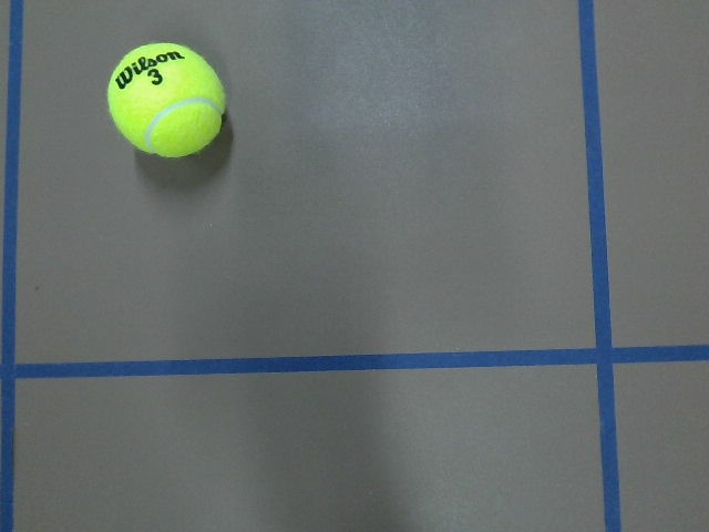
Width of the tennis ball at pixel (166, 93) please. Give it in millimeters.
67 mm or so.

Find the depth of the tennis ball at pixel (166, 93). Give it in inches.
Somewhere near 11.3 in.

